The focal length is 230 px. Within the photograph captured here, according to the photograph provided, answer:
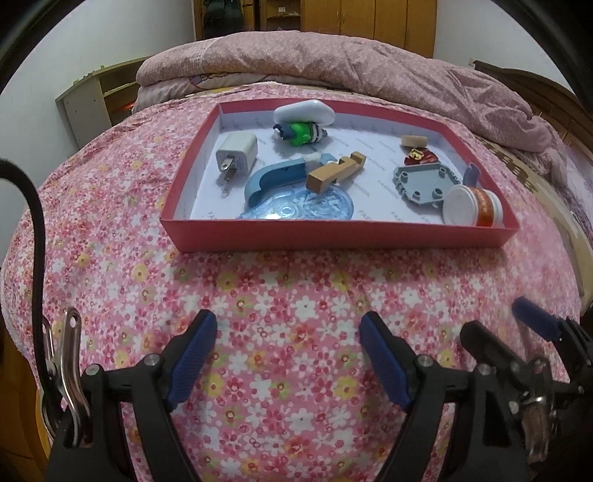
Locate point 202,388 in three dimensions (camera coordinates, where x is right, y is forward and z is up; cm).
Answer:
(-4.4, 9.8, -7.1)

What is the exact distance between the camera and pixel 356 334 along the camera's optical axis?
0.114m

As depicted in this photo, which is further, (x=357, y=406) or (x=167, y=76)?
(x=167, y=76)

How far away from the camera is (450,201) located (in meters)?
0.143

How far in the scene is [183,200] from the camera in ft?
0.461

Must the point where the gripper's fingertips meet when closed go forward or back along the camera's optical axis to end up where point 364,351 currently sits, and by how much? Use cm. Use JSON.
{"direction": "back", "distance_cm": 2.2}

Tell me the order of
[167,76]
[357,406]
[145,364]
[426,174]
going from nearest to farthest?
[145,364], [357,406], [426,174], [167,76]

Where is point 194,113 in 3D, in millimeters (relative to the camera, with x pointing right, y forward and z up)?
(-157, 310, 237)

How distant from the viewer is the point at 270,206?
140mm

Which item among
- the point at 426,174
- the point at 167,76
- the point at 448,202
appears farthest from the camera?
the point at 167,76

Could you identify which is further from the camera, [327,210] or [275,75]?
[275,75]

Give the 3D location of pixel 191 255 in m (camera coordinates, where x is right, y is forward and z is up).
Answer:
(-0.061, 0.137, -0.001)

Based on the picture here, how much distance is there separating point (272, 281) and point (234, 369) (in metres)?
0.054

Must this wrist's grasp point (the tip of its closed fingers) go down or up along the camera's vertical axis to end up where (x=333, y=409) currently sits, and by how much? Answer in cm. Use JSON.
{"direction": "down", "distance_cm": 4.4}

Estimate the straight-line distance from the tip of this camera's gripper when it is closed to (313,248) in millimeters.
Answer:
41

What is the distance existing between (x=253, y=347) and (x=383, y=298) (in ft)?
0.259

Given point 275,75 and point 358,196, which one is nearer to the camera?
point 358,196

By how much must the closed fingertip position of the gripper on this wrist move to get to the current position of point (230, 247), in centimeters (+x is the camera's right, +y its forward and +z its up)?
(-3.4, 0.2, 3.8)

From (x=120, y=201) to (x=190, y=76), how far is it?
651 mm

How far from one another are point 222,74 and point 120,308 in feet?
2.363

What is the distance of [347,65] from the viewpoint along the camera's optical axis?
1.563 ft

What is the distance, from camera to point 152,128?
0.892 ft

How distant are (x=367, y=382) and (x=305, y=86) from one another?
68.5cm

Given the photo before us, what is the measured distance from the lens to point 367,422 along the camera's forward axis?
89 millimetres

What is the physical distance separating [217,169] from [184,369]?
15.9 centimetres

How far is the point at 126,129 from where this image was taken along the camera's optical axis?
289 millimetres

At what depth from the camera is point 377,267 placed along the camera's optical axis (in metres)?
0.136
